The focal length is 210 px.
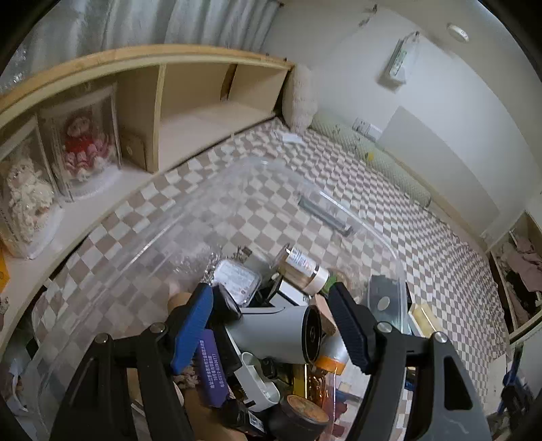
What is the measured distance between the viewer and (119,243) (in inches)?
12.13

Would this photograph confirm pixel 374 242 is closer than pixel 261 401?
No

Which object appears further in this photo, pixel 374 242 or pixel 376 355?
pixel 374 242

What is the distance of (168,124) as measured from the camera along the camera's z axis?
57.1 cm

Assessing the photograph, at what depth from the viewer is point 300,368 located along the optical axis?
210 millimetres

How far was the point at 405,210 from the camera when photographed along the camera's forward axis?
868 millimetres

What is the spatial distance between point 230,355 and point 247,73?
1051mm

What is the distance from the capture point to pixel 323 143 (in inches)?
37.69

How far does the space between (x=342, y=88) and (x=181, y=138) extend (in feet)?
3.139

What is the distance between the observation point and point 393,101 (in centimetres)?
85.2

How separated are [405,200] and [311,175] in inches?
25.50

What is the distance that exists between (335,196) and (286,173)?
0.469m

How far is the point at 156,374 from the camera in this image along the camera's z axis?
0.158 ft

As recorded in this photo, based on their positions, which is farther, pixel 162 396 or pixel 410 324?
pixel 410 324

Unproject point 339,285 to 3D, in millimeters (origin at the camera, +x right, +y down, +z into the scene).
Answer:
(38, 29, 106)

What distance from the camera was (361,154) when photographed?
39.83 inches

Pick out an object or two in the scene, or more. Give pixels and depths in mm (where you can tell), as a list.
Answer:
- white cylinder (281, 327): 190 mm
- clear container (390, 244)

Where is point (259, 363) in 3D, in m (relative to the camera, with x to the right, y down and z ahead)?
(-0.010, 0.137, 0.188)
